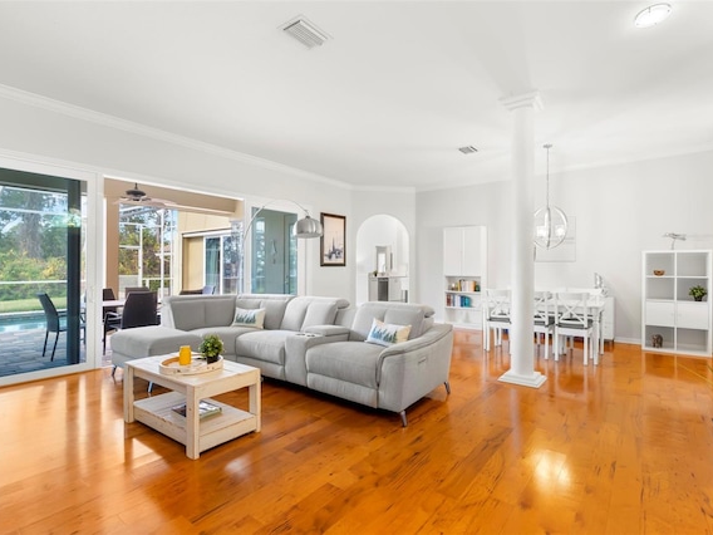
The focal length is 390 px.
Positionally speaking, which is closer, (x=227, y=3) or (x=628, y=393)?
(x=227, y=3)

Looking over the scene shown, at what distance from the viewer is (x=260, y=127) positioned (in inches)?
190

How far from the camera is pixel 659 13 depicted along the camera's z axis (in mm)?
2555

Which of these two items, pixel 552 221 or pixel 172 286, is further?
pixel 172 286

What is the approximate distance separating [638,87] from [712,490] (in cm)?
337

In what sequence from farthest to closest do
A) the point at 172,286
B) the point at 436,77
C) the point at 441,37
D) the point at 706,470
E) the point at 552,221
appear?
1. the point at 172,286
2. the point at 552,221
3. the point at 436,77
4. the point at 441,37
5. the point at 706,470

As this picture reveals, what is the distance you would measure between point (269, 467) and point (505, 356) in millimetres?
3715

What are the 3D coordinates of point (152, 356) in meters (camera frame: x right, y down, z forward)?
(-1.95, 0.85, 3.79)

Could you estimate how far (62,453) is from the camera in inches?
101

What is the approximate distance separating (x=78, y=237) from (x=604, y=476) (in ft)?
17.3

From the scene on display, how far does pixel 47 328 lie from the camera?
4.27m

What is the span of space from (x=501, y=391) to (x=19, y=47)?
5.06 metres

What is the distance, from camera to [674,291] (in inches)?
202

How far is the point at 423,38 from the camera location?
116 inches

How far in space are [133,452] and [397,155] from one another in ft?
16.1

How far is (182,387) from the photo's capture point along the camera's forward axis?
104 inches

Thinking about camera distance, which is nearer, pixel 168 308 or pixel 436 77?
pixel 436 77

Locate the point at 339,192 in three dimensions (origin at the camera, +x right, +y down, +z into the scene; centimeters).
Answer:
(-33, -148, 774)

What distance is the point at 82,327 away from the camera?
446 centimetres

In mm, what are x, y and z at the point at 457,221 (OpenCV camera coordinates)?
(1994, -902, 7643)

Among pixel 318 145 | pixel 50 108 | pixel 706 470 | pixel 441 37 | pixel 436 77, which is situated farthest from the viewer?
pixel 318 145

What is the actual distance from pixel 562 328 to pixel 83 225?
19.0 ft

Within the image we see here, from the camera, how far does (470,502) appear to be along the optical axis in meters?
2.02
